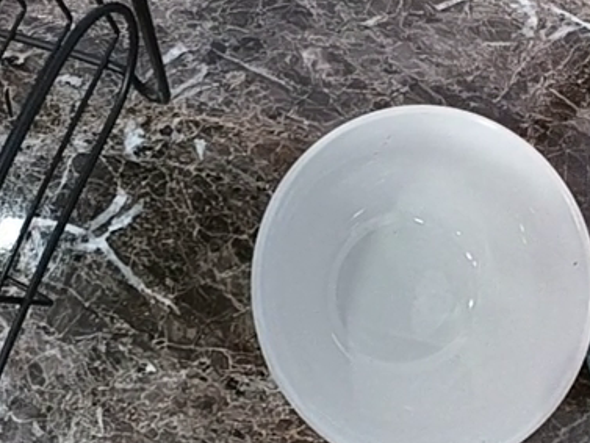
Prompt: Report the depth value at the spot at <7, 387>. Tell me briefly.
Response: Depth: 20.4 centimeters.

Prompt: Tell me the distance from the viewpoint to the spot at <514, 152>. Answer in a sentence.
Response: That's 16.9 centimeters.

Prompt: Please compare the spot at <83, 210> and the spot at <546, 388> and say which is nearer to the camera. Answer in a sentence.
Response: The spot at <546, 388> is closer to the camera.

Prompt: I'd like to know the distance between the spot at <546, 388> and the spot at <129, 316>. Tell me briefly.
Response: Approximately 16.2 centimeters.

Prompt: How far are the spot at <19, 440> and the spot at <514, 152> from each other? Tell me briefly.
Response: Roughly 22.9 centimeters in a straight line.

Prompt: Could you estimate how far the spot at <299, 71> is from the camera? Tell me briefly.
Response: 23.6 centimeters or so.

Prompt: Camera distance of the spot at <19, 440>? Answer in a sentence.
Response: Its depth is about 20.0 centimeters.

